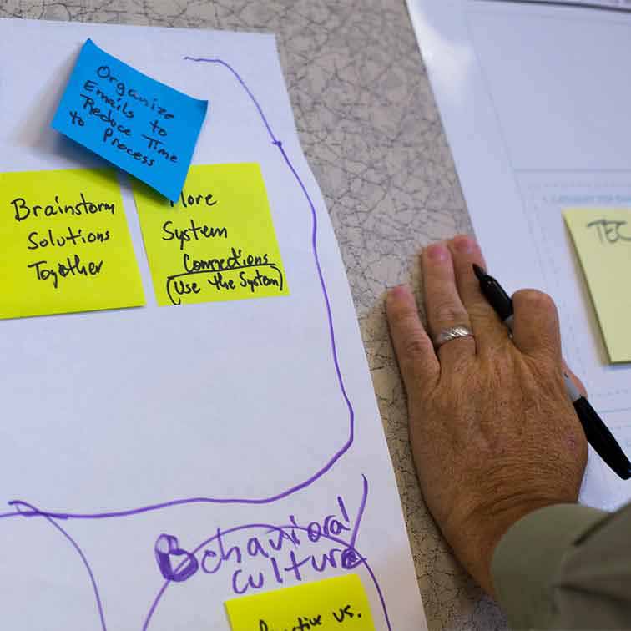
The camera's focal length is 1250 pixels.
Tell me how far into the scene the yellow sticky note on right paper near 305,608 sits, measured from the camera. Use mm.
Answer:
636 millimetres
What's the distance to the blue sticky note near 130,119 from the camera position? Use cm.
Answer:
68.6 centimetres
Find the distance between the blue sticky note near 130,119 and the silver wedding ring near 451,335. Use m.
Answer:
0.218 metres
